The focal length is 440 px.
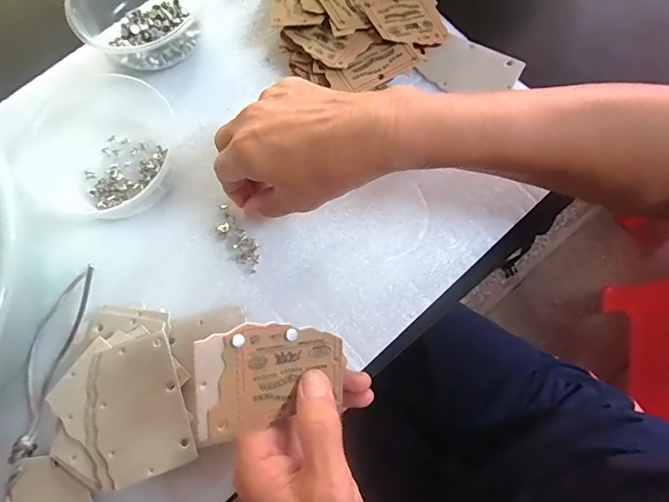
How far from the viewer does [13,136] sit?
1.160ft

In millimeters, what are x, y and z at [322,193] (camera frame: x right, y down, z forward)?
(-8, -35, 268)

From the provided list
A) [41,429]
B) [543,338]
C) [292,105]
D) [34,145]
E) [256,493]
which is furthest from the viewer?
[543,338]

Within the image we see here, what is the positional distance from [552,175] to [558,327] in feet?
2.98

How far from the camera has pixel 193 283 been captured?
0.33m

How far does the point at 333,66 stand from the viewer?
1.149ft

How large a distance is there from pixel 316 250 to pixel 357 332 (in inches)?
2.69

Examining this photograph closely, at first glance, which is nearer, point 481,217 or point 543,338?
point 481,217

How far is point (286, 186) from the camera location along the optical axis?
27.2 centimetres

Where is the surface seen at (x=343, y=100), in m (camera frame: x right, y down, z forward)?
(0.005, -0.090, 0.263)

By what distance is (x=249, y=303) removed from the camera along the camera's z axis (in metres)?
0.32

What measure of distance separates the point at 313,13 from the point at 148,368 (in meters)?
0.30

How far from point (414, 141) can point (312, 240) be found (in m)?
0.12

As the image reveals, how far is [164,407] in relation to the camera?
0.930 feet

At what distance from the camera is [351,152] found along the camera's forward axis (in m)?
0.25

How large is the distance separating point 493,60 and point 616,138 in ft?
0.51

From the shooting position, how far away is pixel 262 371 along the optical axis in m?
0.24

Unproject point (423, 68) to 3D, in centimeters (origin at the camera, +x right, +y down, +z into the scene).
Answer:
(7.5, -15.4, 37.2)

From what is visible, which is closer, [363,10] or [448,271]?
[448,271]

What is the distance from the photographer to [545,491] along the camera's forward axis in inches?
13.73

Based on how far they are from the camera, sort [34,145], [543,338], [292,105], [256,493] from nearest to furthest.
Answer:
1. [256,493]
2. [292,105]
3. [34,145]
4. [543,338]

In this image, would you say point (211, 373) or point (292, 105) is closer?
point (211, 373)

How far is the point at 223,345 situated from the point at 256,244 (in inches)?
4.65
